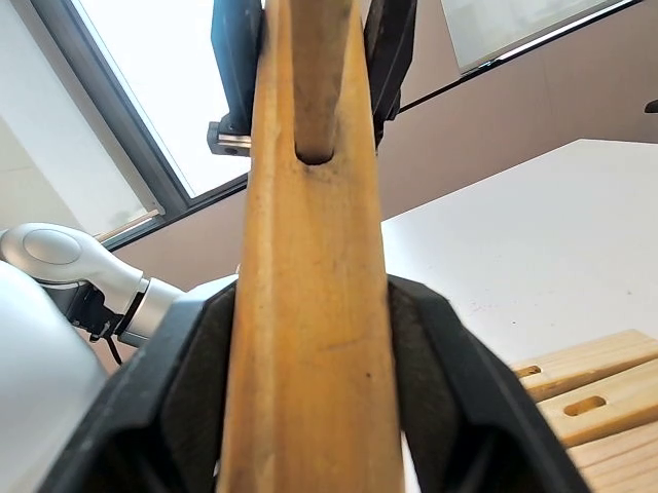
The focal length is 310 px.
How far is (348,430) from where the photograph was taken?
7.0 cm

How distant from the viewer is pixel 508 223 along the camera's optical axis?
563 mm

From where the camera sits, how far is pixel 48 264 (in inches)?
9.71

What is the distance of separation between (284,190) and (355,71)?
0.166 ft

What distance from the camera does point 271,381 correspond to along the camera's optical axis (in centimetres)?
7.2

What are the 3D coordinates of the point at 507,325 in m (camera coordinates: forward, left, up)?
(0.367, -0.220, -0.072)

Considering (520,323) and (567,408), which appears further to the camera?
(520,323)

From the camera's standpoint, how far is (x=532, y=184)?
2.167 ft

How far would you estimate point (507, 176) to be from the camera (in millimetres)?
757

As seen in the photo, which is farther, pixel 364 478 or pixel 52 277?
pixel 52 277

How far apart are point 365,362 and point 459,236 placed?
0.588 metres

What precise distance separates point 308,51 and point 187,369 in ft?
0.230

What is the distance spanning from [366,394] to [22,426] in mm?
229

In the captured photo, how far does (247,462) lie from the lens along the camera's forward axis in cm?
6.8

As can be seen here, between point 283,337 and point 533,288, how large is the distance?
0.429m

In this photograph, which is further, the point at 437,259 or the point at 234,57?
the point at 437,259

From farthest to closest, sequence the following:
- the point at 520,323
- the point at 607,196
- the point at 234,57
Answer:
the point at 607,196
the point at 520,323
the point at 234,57

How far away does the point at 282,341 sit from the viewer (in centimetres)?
7.5

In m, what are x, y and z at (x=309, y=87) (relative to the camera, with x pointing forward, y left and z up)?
(0.073, 0.002, 0.041)

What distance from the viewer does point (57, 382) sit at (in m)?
0.208

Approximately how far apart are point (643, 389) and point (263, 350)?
11.99 inches

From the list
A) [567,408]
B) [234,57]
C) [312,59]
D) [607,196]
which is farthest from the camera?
[607,196]

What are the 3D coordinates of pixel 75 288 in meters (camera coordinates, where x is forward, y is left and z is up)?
(0.265, 0.207, -0.020)
